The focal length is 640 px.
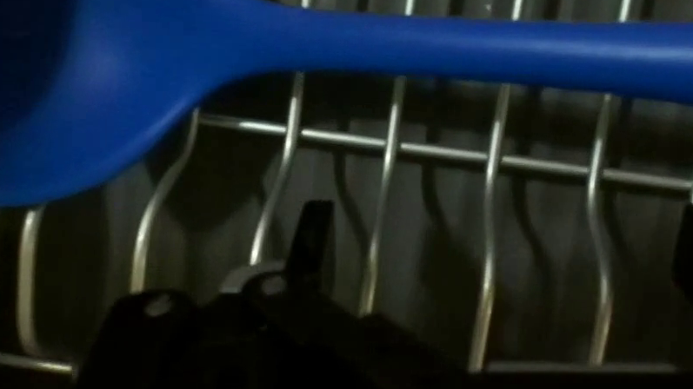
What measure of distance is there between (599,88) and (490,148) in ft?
0.24

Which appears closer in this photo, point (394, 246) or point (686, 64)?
point (686, 64)

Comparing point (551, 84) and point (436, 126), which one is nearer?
point (551, 84)

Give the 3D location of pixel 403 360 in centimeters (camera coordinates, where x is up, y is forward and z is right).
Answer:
(-2.3, 9.0, 0.8)

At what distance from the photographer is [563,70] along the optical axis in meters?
0.13

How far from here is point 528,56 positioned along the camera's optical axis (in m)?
0.13

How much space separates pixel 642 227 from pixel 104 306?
192mm

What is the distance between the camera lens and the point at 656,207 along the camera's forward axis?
0.21m

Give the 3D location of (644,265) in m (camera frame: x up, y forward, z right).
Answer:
(-0.024, 0.214, 0.102)

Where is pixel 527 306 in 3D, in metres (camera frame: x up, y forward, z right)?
(-0.039, 0.223, 0.064)

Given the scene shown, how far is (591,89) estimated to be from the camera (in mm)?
132

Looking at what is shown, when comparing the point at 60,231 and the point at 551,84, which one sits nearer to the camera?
the point at 551,84

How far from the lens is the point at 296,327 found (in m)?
0.10

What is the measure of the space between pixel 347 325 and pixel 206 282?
0.15 m

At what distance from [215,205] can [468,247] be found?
90mm

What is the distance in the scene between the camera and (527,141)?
210mm

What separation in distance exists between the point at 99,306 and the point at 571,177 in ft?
0.57

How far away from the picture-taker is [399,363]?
0.293ft

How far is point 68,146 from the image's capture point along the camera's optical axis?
0.587 ft

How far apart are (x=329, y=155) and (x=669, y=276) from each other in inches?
4.86

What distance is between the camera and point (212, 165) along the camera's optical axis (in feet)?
0.74
